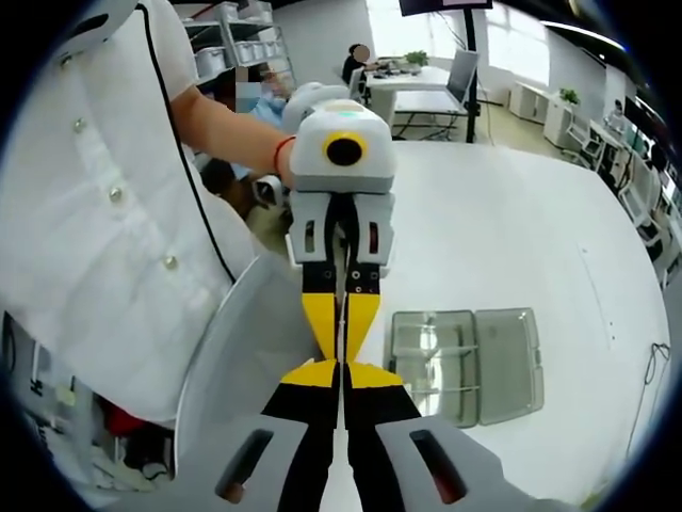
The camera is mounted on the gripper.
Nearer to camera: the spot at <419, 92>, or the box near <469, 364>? The box near <469, 364>
